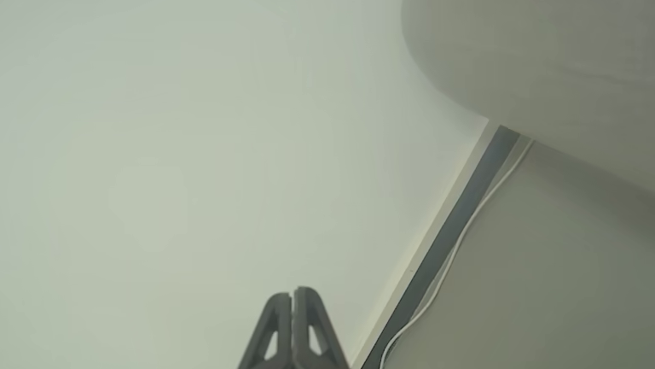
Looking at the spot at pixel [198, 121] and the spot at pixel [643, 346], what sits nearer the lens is the spot at pixel [643, 346].
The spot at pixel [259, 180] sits 67 centimetres from the camera.
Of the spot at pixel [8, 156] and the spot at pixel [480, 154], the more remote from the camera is the spot at pixel [480, 154].
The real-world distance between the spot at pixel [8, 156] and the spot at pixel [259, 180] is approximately 35 centimetres.
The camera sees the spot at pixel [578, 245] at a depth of 58 centimetres.
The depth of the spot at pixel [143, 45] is 56 centimetres.
